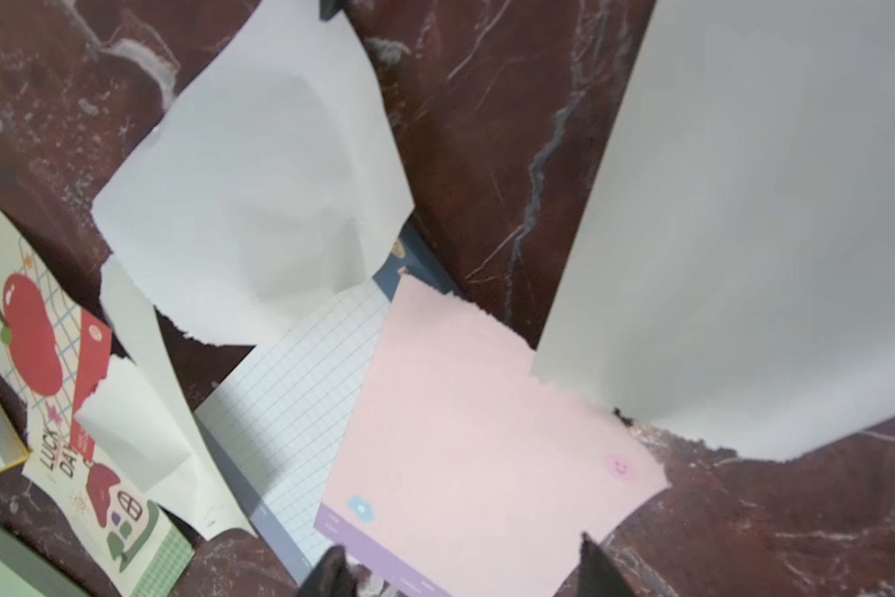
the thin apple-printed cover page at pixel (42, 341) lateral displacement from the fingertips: left by 20.7cm
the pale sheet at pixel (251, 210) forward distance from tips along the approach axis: 8.2cm
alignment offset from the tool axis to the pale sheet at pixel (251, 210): left by 6.9cm, up by 5.0cm
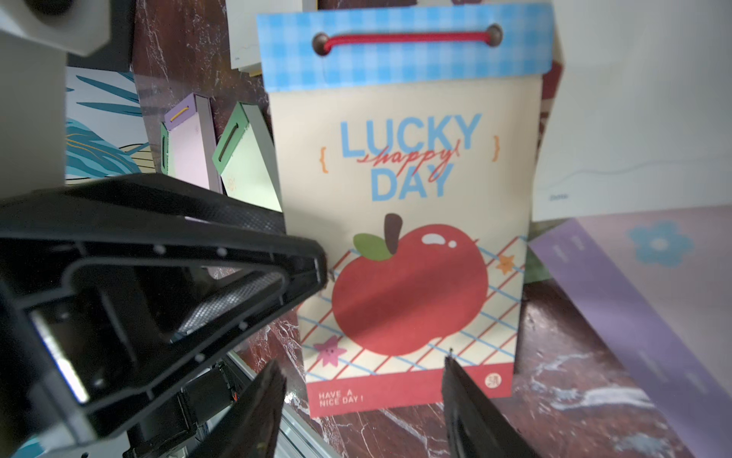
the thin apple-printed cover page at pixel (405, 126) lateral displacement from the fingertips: right by 1.5cm
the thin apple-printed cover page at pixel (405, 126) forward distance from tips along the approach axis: 3.1cm
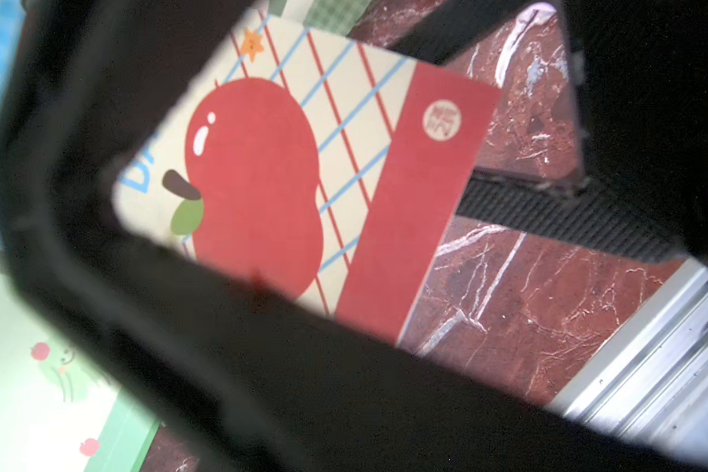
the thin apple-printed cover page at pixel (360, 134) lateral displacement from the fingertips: right by 1.2cm
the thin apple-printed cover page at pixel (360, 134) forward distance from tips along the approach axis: 2.1cm
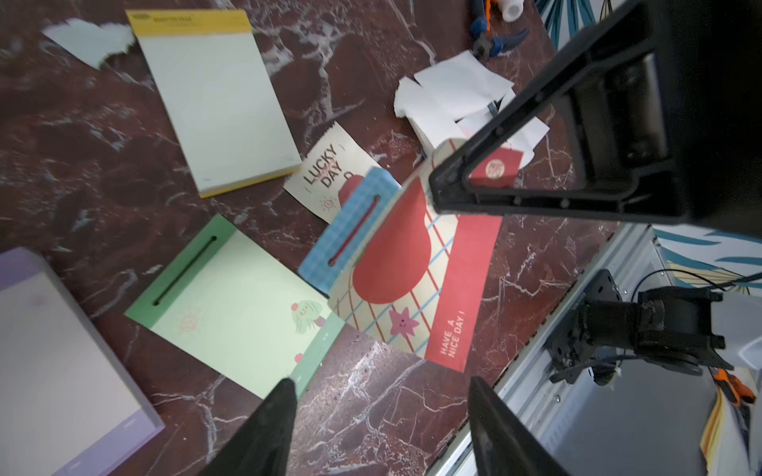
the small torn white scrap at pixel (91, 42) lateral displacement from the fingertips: left by 23.3cm
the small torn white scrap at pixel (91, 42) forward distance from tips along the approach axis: 19.6cm
